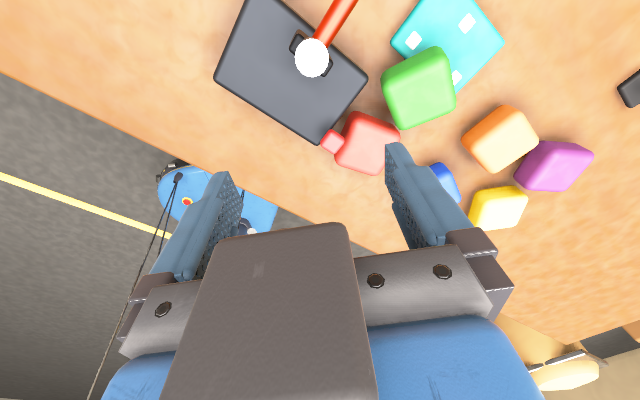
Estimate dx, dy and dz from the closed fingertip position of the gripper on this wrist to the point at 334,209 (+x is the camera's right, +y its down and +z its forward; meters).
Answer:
(0.039, 0.036, 0.397)

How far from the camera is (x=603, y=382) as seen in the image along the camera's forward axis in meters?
3.606

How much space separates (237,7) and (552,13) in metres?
0.436

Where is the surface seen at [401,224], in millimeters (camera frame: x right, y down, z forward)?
(41, 12, 126)

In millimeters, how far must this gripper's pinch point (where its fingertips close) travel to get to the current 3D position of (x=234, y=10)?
310

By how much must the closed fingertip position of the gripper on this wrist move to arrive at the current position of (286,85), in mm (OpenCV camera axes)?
(-39, -143, 185)

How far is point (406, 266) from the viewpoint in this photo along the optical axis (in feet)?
0.227

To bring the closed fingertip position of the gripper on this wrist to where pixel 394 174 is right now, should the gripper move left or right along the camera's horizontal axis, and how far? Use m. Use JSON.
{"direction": "right", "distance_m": 0.044}

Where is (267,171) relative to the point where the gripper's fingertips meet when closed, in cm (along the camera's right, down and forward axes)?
(-9.6, -4.1, 32.7)

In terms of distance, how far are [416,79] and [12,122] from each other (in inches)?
70.03

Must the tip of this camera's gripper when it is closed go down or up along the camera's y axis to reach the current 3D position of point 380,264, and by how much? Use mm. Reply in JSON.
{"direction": "down", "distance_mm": 34}

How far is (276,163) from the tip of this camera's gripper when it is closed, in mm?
331

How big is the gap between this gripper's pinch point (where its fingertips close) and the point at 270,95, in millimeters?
242

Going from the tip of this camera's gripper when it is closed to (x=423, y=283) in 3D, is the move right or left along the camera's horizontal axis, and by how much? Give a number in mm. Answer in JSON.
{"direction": "right", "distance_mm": 34}

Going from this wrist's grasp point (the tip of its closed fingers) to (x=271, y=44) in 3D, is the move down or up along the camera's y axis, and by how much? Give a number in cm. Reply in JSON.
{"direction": "up", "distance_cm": 18.0}

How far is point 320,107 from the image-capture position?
0.363 m

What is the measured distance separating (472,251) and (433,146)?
440 mm

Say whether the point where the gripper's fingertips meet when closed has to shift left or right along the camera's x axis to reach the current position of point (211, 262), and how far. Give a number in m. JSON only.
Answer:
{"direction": "left", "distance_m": 0.016}

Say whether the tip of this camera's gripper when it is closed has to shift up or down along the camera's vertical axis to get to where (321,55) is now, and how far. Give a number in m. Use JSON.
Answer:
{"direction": "up", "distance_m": 0.136}

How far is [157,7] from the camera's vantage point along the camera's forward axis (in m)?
0.322
